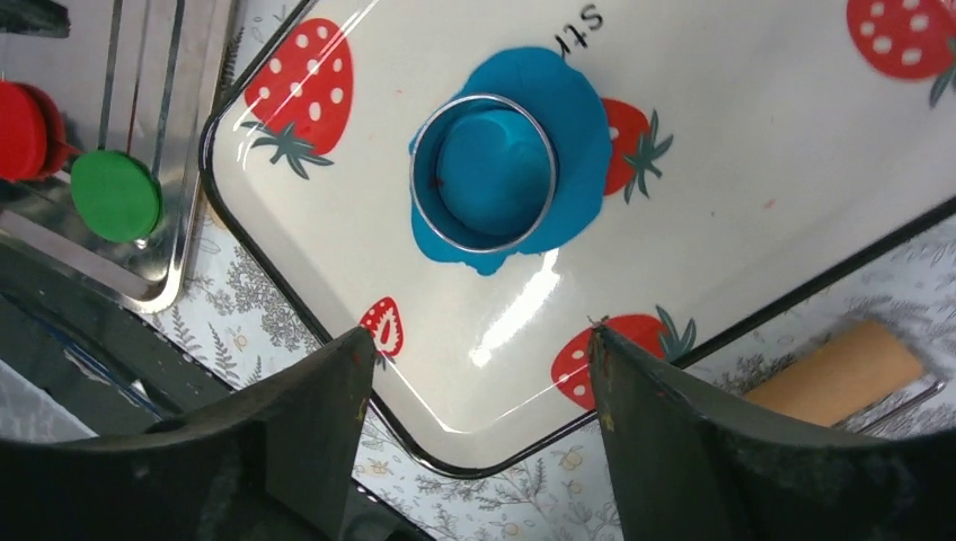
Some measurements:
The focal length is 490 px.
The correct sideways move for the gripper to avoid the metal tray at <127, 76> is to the right.
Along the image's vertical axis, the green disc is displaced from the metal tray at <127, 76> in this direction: down.
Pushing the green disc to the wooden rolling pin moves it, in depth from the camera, closer
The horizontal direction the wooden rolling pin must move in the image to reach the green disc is left.
